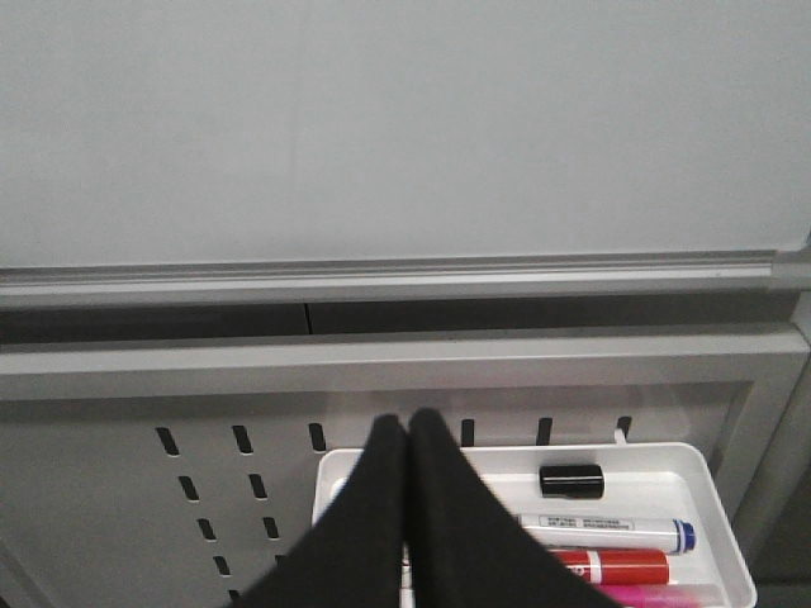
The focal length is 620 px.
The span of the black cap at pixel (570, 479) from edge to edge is 2 cm.
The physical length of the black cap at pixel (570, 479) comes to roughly 4 cm.
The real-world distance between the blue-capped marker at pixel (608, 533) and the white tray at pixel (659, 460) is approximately 6 cm.
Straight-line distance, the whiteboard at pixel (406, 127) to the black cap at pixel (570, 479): 22 cm.
